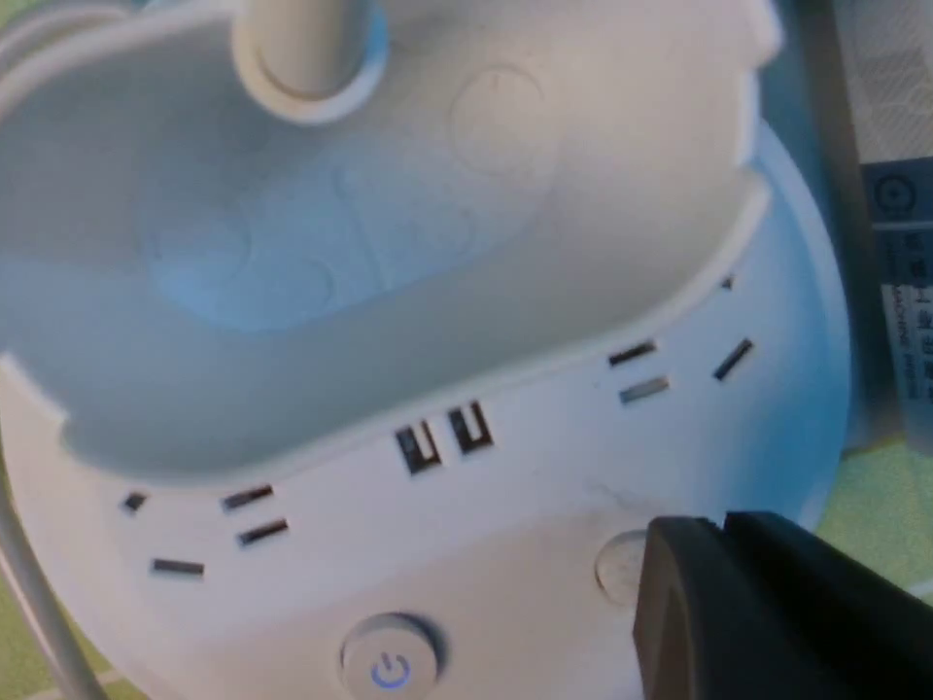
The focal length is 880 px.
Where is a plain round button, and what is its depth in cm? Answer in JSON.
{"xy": [616, 567], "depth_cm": 14.2}
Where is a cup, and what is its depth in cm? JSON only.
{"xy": [302, 293], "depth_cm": 13.2}
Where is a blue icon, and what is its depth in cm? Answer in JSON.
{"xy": [390, 666], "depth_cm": 14.1}
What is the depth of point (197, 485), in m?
0.076
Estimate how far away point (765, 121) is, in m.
0.152
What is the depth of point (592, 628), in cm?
14.5
